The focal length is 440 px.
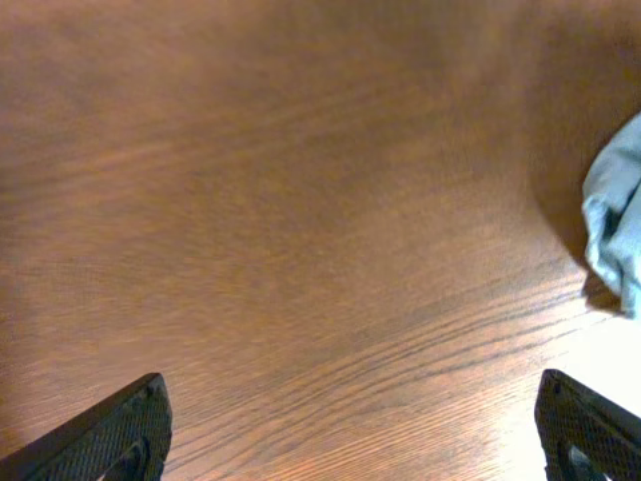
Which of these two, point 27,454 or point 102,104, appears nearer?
point 27,454

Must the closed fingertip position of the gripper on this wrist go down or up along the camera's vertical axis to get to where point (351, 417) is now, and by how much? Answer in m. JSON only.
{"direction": "down", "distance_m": 0.072}

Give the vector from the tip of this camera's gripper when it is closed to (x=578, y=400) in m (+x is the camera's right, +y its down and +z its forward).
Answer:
(0.040, -0.005, -0.020)

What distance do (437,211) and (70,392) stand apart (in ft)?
0.761

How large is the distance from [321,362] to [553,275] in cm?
15.9

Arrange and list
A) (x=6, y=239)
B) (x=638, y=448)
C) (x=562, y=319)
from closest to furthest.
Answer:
1. (x=638, y=448)
2. (x=6, y=239)
3. (x=562, y=319)

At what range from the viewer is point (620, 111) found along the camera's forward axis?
0.276m

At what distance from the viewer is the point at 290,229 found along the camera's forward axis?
25.7 cm

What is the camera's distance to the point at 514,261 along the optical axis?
26.8 cm

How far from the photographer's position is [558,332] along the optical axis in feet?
0.885

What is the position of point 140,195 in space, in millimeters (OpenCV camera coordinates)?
(-100, -25, 251)

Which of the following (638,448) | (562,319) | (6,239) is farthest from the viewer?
(562,319)

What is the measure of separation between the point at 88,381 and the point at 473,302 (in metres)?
0.226

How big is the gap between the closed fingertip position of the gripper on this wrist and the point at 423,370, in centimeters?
18.2

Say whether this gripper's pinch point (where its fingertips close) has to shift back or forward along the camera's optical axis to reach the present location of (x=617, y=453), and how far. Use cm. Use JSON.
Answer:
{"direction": "back", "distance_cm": 3.1}

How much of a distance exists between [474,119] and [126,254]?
8.77 inches

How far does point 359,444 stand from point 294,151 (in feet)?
0.586

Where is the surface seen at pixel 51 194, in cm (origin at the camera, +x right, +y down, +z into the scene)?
(-14.6, -2.5, 24.8)

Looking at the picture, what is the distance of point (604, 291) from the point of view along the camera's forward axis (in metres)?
0.273

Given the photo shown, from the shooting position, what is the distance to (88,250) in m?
0.249

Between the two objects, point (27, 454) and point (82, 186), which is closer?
point (27, 454)

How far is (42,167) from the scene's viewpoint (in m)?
0.248

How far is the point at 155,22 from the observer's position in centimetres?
25.4

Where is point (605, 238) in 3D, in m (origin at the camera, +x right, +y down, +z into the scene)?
(0.180, -0.001, 0.259)

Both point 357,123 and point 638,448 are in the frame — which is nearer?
point 638,448

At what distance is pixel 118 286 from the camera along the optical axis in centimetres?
24.9

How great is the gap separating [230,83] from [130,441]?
21.7 cm
